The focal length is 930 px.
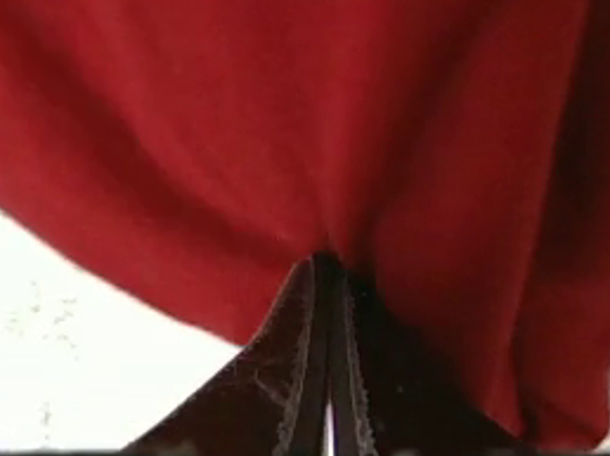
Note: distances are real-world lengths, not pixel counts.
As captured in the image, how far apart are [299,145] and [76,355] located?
170 mm

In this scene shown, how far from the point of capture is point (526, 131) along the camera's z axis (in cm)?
12.0

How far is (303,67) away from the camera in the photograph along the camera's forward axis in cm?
13.5

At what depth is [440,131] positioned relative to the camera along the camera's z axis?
12.5 cm

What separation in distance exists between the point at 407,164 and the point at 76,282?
160 millimetres

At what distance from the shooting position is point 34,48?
0.573ft

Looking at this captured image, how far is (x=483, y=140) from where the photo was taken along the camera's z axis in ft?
0.402

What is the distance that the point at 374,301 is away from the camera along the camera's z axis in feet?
0.406

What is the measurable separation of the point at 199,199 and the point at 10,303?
160 mm

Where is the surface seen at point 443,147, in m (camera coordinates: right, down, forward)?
(0.019, -0.011, 0.126)

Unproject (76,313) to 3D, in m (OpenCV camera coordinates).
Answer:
(-0.066, 0.024, 0.275)

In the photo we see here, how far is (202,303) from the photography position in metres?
0.184

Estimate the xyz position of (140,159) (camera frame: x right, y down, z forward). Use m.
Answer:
(-0.031, -0.013, 0.174)

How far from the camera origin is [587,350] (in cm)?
14.3

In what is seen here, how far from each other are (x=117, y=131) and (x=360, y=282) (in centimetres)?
6.5

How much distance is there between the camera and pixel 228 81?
0.474ft

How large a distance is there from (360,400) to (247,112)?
2.59 inches
